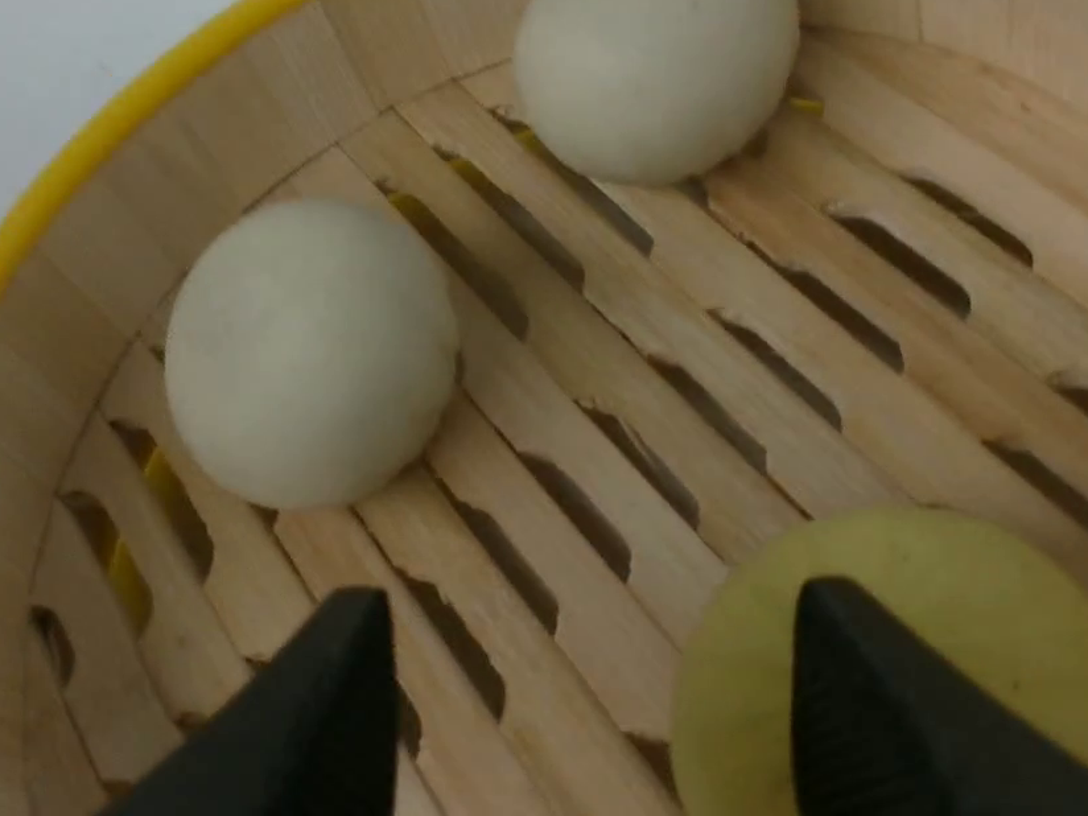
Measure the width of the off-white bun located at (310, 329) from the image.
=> 0.048 m
